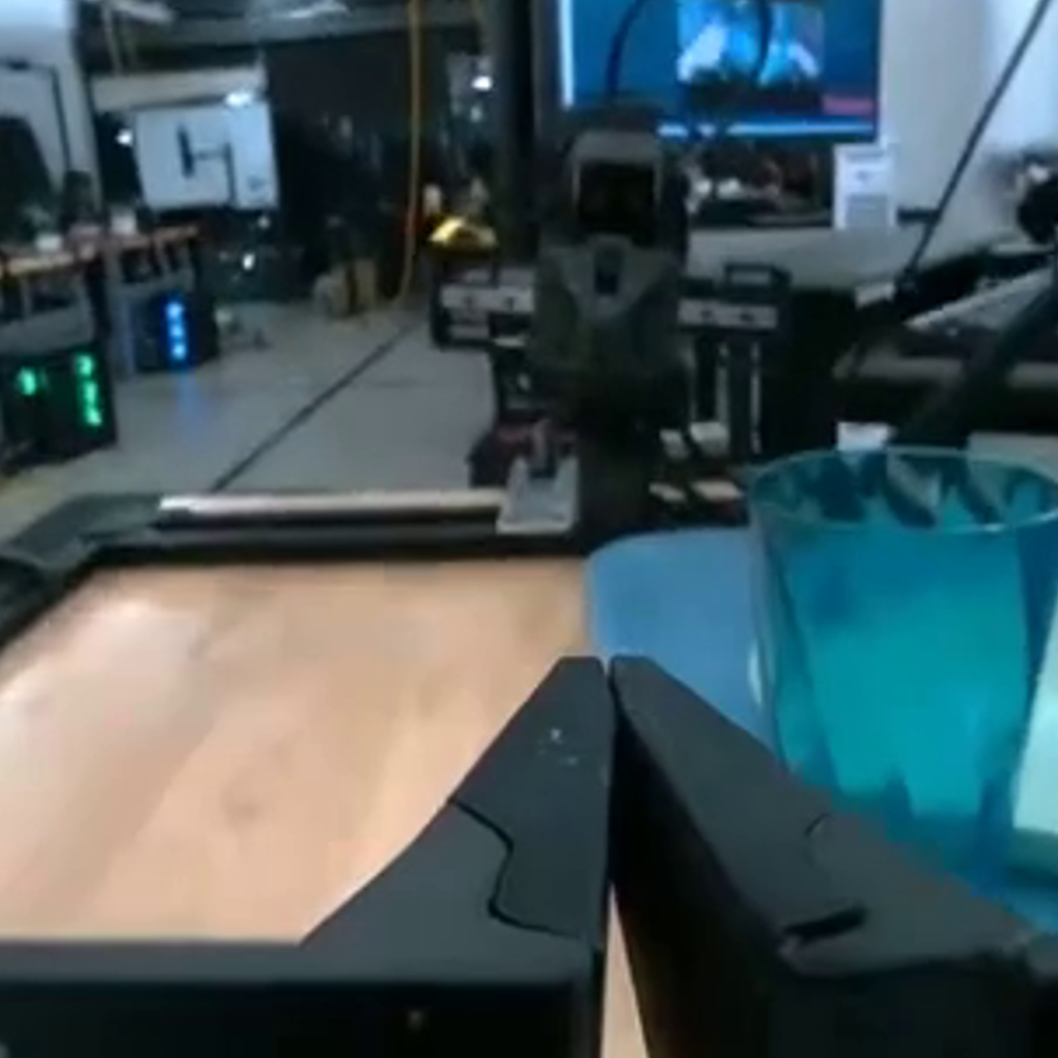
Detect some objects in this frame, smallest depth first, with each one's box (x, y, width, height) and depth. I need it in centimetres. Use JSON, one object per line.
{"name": "black computer tower", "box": [129, 290, 91, 84], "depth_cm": 527.5}
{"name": "whiteboard", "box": [129, 101, 150, 109], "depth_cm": 529.9}
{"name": "cardboard box", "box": [311, 258, 73, 60], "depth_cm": 552.9}

